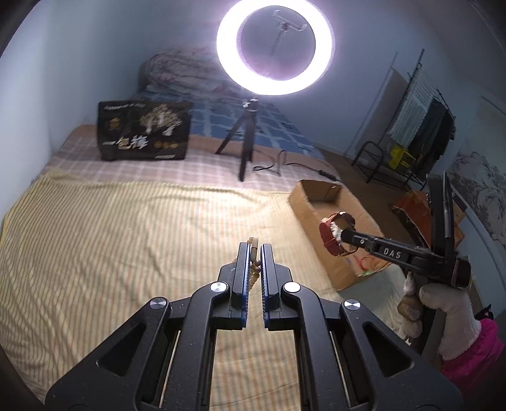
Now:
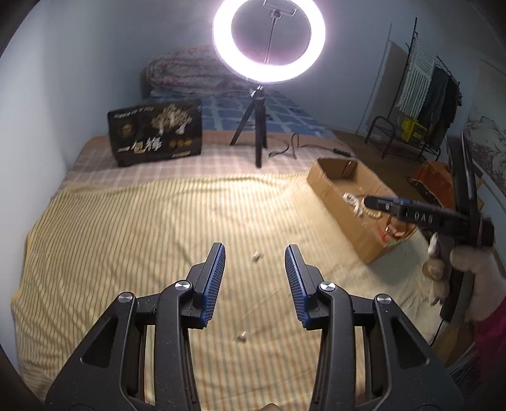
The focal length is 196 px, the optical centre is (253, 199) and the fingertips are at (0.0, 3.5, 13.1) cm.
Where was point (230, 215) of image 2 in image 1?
[205, 226]
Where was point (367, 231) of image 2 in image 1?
[343, 259]
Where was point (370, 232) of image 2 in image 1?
[346, 260]
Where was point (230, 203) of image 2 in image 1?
[207, 215]
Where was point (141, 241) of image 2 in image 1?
[113, 242]
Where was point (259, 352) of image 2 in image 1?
[221, 370]
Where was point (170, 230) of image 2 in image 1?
[143, 234]
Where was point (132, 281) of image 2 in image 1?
[100, 282]
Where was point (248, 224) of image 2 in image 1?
[222, 238]
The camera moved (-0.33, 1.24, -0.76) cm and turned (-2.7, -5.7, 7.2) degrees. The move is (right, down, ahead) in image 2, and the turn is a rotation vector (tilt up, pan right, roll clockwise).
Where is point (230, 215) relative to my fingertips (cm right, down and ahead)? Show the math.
Match in image 1: (205, 226)
Lens distortion: small
Without the rotation = (205, 226) rotated by (2.7, 5.7, -7.2) degrees = (228, 221)
Disparity in y = 221 - 215 = 6 px, too small to triangulate
Estimated depth: about 35.2 cm
Right of the camera = (x - centre x) * depth / focal length = (230 - 253) * 35.2 / 196 = -4.1 cm
Down from the camera = (y - centre y) * depth / focal length = (215 - 199) * 35.2 / 196 = 2.9 cm
From the fingertips = (right, down, depth) - fingertips = (-4.1, 2.9, 35.2) - (0.0, 3.5, 13.1) = (-4.1, -0.6, 22.1) cm
Would closing now pinch that exact spot? no
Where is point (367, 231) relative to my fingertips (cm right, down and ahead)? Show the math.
Match in image 1: (343, 259)
Lens distortion: too large to triangulate
Estimated depth: about 28.8 cm
Right of the camera: about 19.4 cm
Down from the camera: about 5.5 cm
From the fingertips = (right, down, depth) - fingertips = (19.4, 5.5, 28.8) - (0.0, 3.5, 13.1) = (19.4, 2.0, 15.7) cm
Would closing now pinch that exact spot? no
